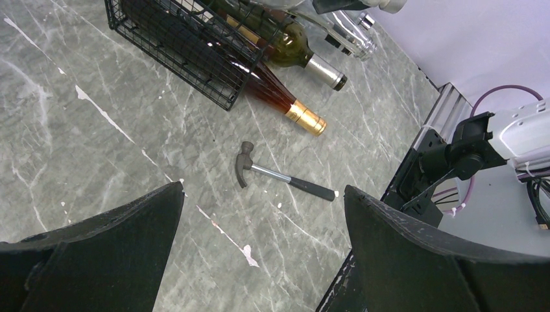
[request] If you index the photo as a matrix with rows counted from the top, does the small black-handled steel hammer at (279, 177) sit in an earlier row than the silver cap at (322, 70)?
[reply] No
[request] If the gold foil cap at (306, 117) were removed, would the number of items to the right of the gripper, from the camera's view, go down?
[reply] Yes
